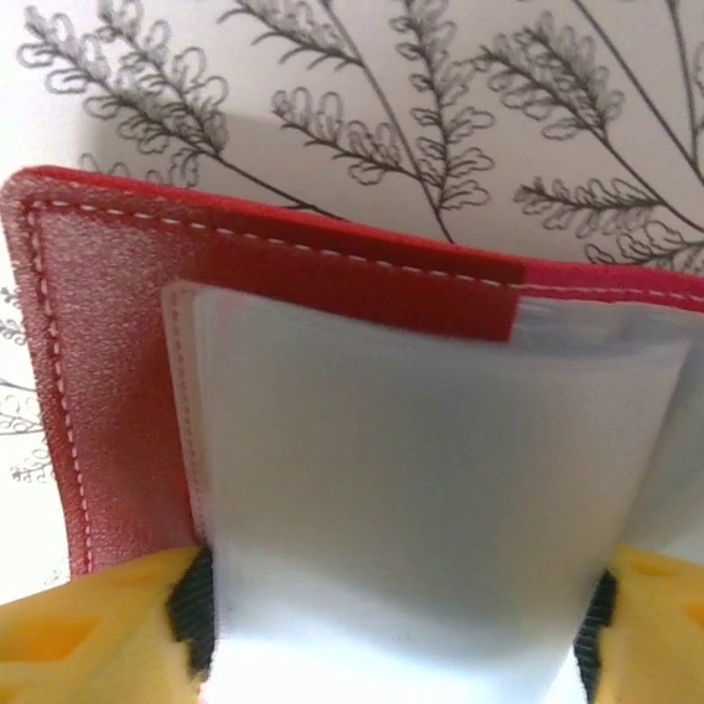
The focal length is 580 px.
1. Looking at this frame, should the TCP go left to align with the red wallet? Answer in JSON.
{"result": true}
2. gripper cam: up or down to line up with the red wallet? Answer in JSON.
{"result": "up"}
